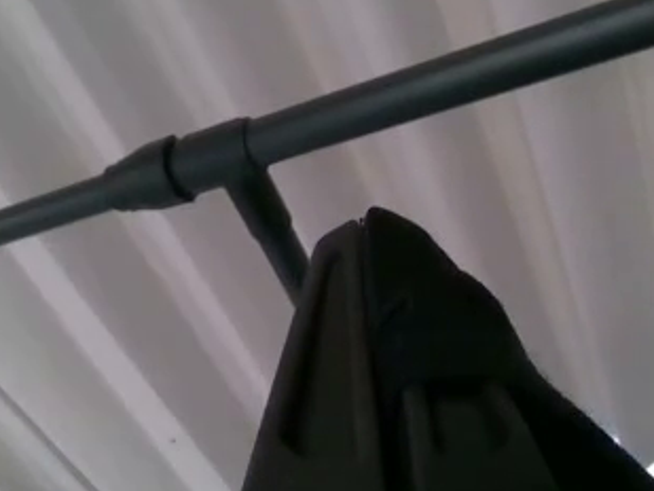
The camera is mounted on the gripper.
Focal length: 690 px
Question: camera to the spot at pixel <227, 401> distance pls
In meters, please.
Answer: 1.250 meters

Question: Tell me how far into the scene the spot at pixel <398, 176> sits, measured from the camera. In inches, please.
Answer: 37.7 inches

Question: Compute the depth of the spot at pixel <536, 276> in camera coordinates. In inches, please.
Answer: 41.3 inches

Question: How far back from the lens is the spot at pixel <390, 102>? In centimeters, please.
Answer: 27.4 centimeters

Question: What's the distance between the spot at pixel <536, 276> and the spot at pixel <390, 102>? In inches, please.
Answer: 32.9 inches

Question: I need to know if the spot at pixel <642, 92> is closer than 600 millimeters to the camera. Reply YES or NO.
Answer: NO

